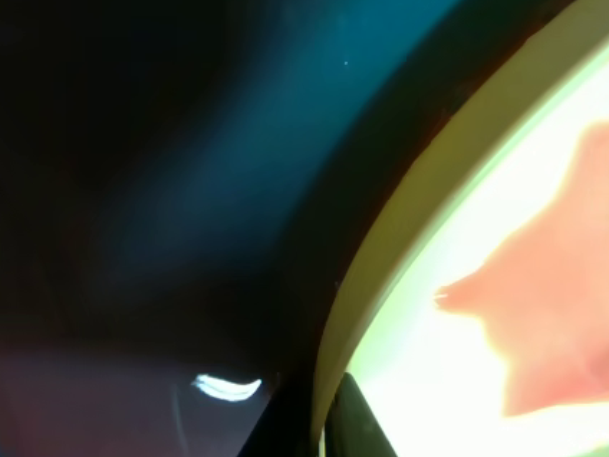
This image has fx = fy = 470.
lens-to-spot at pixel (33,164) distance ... 6.1 cm
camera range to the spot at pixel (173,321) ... 8.1 cm
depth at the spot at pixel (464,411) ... 11.9 cm
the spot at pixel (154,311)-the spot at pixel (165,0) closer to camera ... the spot at pixel (165,0)
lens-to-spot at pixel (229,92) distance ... 6.1 cm
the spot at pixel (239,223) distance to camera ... 7.3 cm
